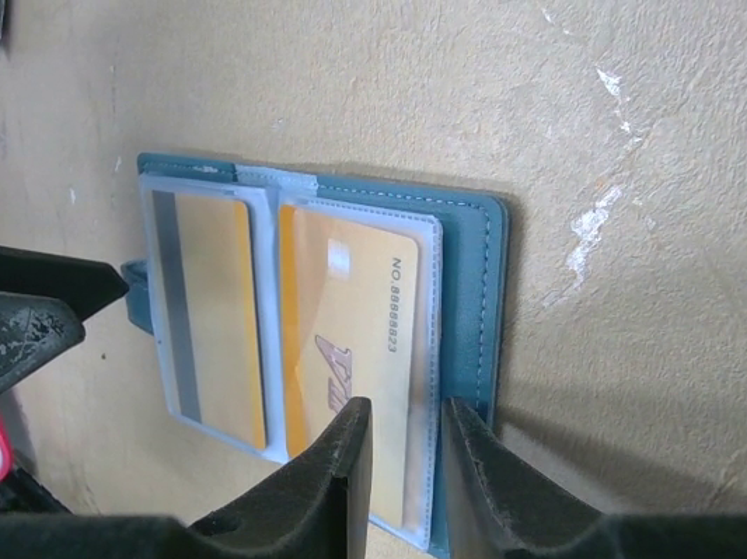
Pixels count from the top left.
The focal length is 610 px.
* **the orange-yellow credit card at pixel [349, 262] left or right of hand:** left
* **the orange-yellow credit card at pixel [349, 262] approach depth from the fingertips:** 3.4 cm
